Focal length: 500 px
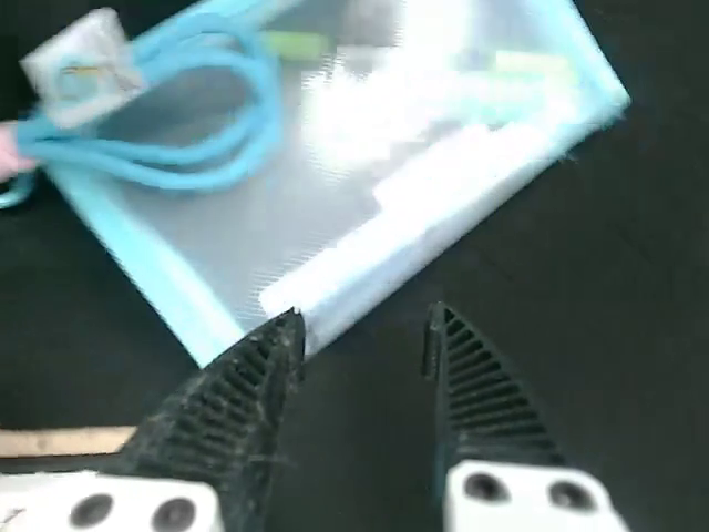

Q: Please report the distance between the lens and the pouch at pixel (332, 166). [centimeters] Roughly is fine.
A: ~22 cm.
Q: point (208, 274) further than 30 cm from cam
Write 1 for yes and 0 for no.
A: 0
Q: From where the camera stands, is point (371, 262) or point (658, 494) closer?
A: Point (371, 262).
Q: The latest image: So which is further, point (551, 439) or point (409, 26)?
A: Point (409, 26).
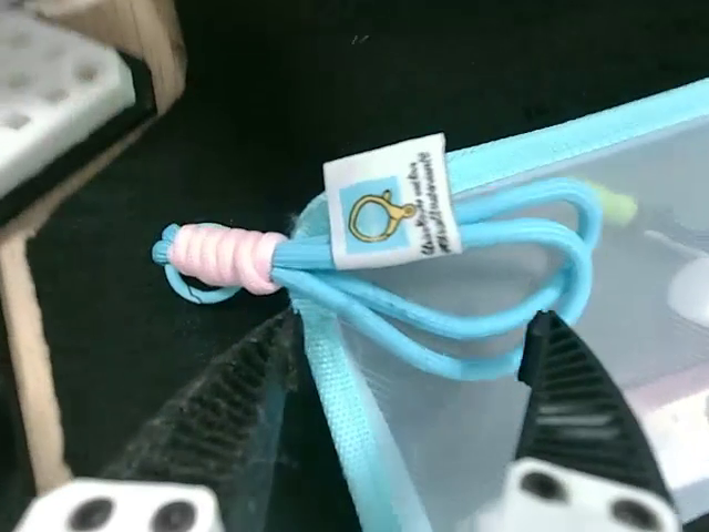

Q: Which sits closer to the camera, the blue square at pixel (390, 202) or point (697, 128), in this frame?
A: The blue square at pixel (390, 202).
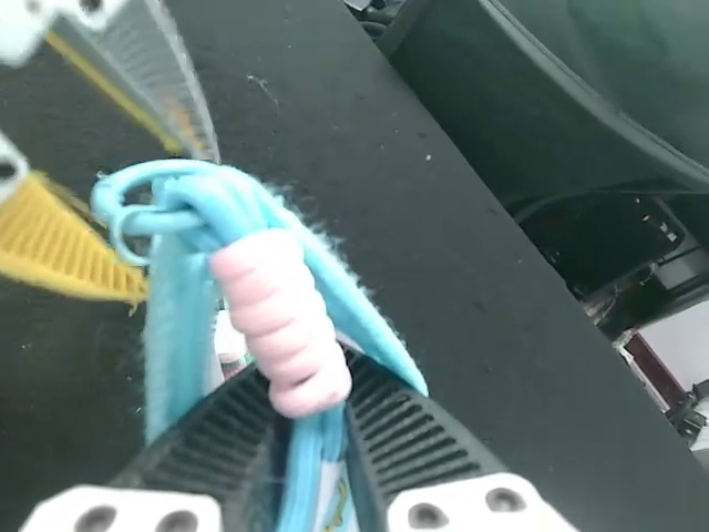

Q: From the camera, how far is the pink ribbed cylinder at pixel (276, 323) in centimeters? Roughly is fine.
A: ~10 cm.
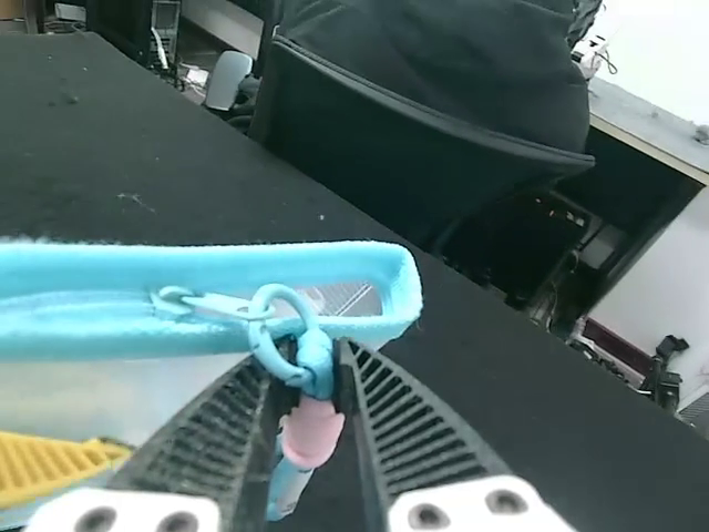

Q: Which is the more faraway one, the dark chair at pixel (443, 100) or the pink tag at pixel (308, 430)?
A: The dark chair.
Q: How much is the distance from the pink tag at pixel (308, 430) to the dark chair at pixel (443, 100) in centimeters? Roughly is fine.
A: ~56 cm.
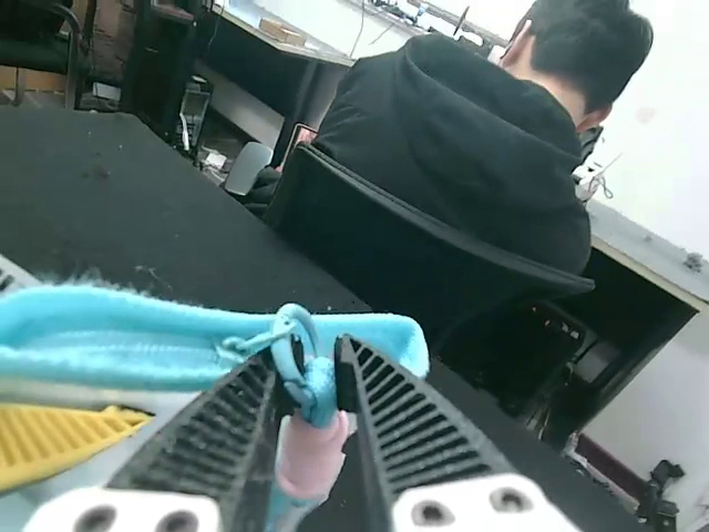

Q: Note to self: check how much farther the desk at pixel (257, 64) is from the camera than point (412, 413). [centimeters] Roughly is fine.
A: ~229 cm.
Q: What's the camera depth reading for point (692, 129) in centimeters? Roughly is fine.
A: ~156 cm.
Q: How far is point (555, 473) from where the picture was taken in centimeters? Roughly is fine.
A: ~44 cm.
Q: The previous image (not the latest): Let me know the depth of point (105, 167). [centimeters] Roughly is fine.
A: ~46 cm.
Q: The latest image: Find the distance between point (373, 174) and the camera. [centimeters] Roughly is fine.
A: ~67 cm.
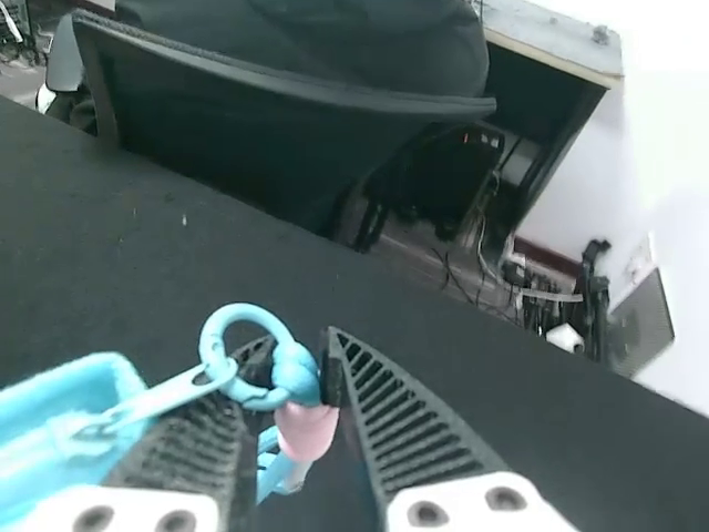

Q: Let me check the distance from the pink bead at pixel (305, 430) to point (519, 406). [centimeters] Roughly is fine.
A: ~27 cm.
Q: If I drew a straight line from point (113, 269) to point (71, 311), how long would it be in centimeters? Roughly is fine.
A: ~4 cm.
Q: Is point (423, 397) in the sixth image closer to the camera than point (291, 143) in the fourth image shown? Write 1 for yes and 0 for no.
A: 1
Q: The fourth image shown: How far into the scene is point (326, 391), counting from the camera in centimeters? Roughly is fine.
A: ~12 cm.
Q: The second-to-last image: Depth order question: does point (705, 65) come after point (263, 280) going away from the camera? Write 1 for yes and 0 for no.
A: 1
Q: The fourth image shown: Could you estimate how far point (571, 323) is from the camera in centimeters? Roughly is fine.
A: ~147 cm.
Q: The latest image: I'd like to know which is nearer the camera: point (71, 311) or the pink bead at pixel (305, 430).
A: The pink bead at pixel (305, 430).
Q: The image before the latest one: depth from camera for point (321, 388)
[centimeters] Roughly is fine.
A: ~13 cm.
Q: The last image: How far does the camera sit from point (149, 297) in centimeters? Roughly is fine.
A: ~35 cm.
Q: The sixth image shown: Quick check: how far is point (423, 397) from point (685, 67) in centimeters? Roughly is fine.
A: ~119 cm.
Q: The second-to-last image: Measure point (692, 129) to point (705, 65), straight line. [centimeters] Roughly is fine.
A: ~19 cm.
